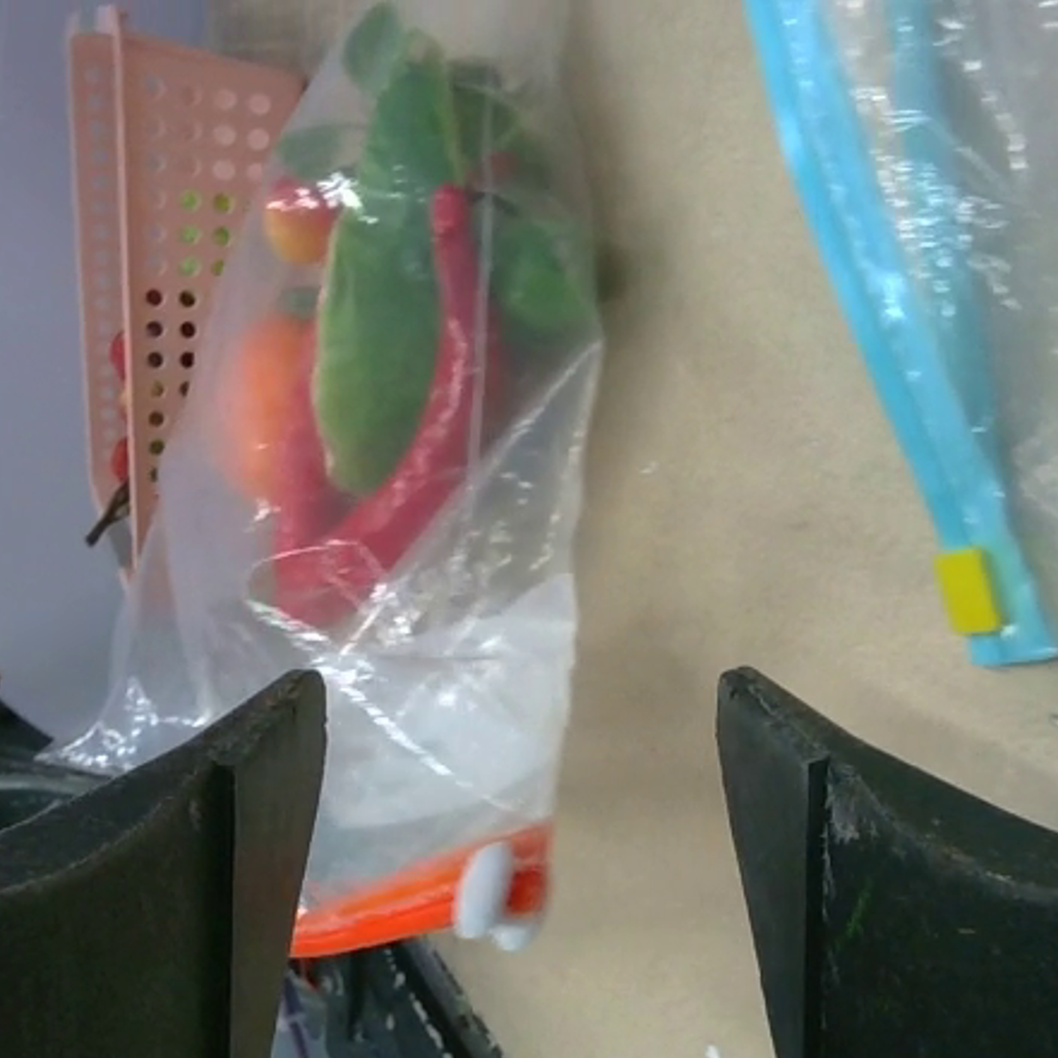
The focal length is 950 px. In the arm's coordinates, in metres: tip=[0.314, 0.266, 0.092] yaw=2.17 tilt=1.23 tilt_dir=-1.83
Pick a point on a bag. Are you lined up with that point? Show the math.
Bag: at (1035, 178)
Where the gripper would land if it went straight down: (869, 645)
Offset right in the picture ≈ 0.032 m
Offset up in the picture ≈ 0.081 m
Picture right, in the arm's axes = (cos(yaw), sin(yaw)) = (cos(2.17), sin(2.17)) = (-0.564, 0.826)
Picture up, in the arm's axes = (-sin(yaw), cos(yaw)) = (-0.826, -0.564)
Move = offset right × picture right + offset up × picture up = 0.032 × (-0.564, 0.826) + 0.081 × (-0.826, -0.564) = (-0.085, -0.019) m
Goal = tip + move = (0.314, 0.266) + (-0.085, -0.019) = (0.229, 0.247) m
Distance to move = √((-0.085)² + (-0.019)²) = 0.087 m
Lined up (within 0.02 m)? 0.087 ≥ 0.02, so no
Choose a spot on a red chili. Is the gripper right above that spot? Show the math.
Red chili: at (327, 579)
Where the gripper would land if it went straight down: (869, 645)
Offset right in the picture ≈ -0.122 m
Offset up in the picture ≈ 0.007 m
Picture right, in the arm's axes = (cos(yaw), sin(yaw)) = (cos(2.17), sin(2.17)) = (-0.564, 0.826)
Picture up, in the arm's axes = (-sin(yaw), cos(yaw)) = (-0.826, -0.564)
Move = offset right × picture right + offset up × picture up = -0.122 × (-0.564, 0.826) + 0.007 × (-0.826, -0.564) = (0.063, -0.105) m
Goal = tip + move = (0.314, 0.266) + (0.063, -0.105) = (0.377, 0.161) m
Distance to move = √(0.063² + (-0.105)²) = 0.122 m
Lined up (within 0.02 m)? 0.122 ≥ 0.02, so no
